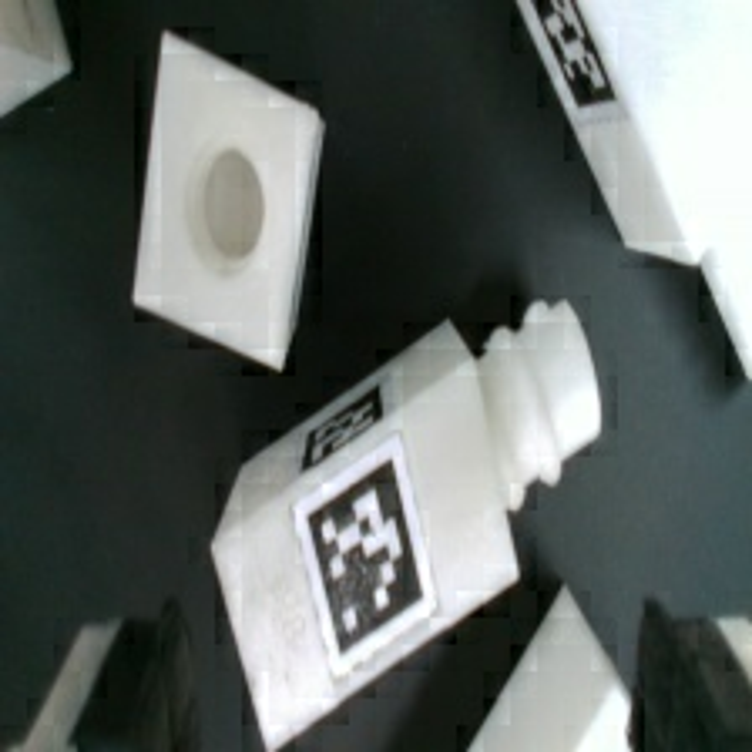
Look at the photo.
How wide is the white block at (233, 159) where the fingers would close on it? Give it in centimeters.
3.2
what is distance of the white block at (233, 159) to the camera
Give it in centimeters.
11.4
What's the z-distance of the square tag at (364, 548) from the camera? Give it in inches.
4.6
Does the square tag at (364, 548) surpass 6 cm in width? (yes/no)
No.
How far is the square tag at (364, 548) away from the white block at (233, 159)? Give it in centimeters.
5.5
